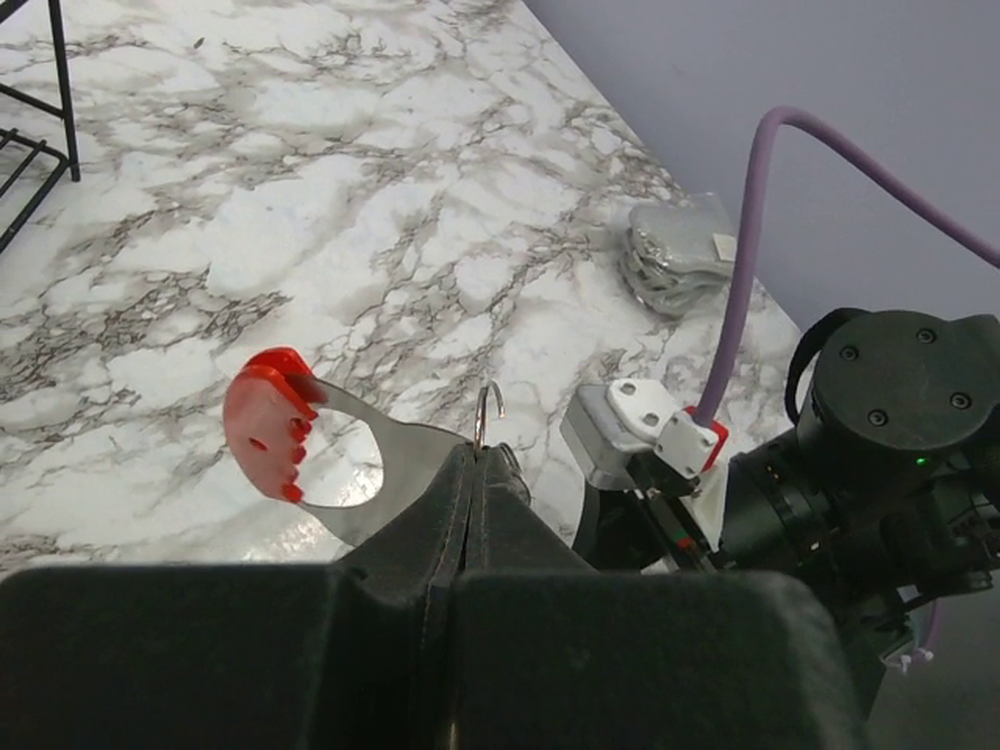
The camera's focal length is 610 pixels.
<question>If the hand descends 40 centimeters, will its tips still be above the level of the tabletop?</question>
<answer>No</answer>
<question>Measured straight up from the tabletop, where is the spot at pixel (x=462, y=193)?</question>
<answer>0.0 centimeters</answer>
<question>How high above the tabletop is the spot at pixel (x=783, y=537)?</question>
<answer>19.3 centimeters</answer>
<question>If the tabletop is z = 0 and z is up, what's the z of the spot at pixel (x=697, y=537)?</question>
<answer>18.8 centimeters</answer>
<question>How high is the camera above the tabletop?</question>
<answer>37.3 centimeters</answer>
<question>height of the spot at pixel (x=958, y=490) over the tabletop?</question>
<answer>24.4 centimeters</answer>
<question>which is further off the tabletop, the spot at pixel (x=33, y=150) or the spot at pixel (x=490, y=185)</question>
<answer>The spot at pixel (x=33, y=150)</answer>
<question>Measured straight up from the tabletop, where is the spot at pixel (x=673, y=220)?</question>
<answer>5.6 centimeters</answer>
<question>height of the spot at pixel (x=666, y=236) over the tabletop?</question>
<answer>5.4 centimeters</answer>
